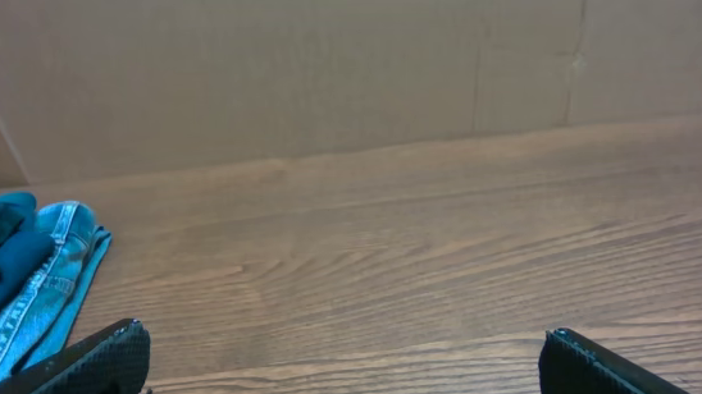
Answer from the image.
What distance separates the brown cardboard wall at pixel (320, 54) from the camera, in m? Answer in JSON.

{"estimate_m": 0.561}

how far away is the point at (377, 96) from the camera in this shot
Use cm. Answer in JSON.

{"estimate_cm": 59.4}

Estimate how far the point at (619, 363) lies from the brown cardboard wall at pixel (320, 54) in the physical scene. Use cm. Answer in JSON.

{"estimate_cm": 54.3}

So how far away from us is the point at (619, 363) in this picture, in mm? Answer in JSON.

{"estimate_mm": 73}

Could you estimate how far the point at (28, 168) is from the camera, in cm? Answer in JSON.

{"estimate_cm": 59.6}

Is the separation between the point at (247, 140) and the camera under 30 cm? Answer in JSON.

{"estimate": false}

